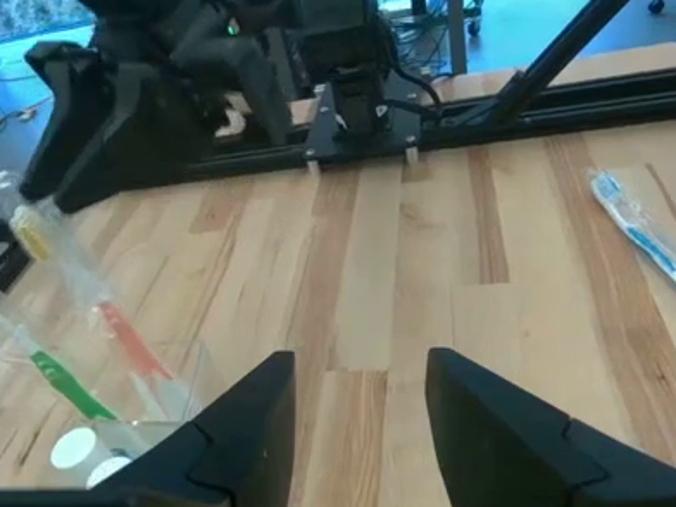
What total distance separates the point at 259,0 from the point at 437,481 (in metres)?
0.29

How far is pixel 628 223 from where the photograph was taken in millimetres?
440

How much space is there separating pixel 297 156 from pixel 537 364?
1.193 ft

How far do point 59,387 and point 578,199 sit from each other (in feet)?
1.37

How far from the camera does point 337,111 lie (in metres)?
0.59

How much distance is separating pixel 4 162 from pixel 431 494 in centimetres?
366.9

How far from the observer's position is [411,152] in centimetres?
58.0

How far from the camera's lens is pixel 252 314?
452 millimetres

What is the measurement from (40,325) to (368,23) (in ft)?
1.34

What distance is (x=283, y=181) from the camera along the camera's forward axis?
2.011ft

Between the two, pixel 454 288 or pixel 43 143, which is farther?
pixel 454 288

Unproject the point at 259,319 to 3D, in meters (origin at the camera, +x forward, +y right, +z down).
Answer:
(0.446, -0.063, 0.053)

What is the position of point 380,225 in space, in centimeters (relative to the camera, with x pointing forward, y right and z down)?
(51.3, 3.8, -2.6)

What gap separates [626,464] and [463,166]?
0.52 metres

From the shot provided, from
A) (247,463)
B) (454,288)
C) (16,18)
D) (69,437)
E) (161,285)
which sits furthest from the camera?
(16,18)

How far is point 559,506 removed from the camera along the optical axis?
2.40 inches

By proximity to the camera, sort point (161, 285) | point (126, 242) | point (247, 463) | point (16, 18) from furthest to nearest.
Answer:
point (16, 18), point (126, 242), point (161, 285), point (247, 463)

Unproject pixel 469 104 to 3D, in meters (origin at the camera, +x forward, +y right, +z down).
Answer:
(0.613, 0.142, -0.161)

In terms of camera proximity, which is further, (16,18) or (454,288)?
(16,18)

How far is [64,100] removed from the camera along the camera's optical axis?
29.5 cm

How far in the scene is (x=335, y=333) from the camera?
41.7cm

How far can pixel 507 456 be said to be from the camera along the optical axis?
0.07 metres

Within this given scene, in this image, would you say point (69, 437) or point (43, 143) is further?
point (43, 143)
